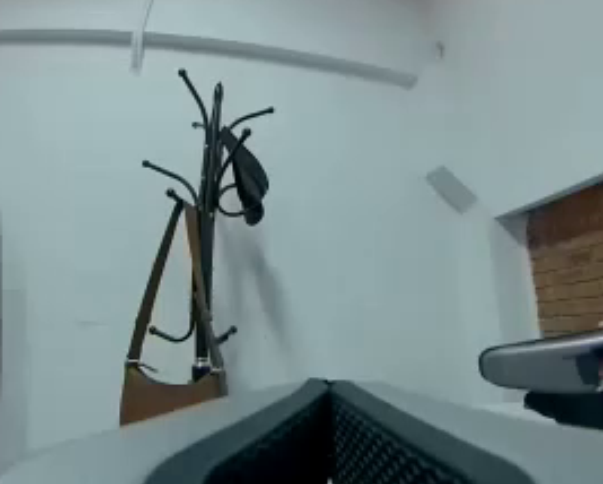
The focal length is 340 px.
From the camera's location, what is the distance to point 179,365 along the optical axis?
1047 mm

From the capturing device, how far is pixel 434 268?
132.9 cm

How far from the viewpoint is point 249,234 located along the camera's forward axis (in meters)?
1.191

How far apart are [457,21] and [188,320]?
72.98 inches

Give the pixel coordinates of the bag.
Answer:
(170, 381)

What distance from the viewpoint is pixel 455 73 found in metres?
1.470

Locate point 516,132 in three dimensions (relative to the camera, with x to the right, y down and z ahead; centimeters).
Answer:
(85.8, -43.4, 117.2)

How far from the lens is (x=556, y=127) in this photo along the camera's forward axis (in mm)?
1012

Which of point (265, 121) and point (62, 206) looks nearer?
point (62, 206)

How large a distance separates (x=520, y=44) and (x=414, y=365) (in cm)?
138.7

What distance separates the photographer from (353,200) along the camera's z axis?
1311mm

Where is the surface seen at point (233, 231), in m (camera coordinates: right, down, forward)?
(-0.236, -0.034, 1.179)

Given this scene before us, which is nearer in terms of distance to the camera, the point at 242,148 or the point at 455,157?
the point at 242,148

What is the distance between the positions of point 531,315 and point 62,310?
171.0 centimetres

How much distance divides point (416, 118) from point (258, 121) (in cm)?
74.4

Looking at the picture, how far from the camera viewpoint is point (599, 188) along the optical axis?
94.4 centimetres

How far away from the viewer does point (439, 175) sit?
134.1 cm

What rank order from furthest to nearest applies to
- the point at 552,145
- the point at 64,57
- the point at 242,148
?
the point at 64,57, the point at 552,145, the point at 242,148
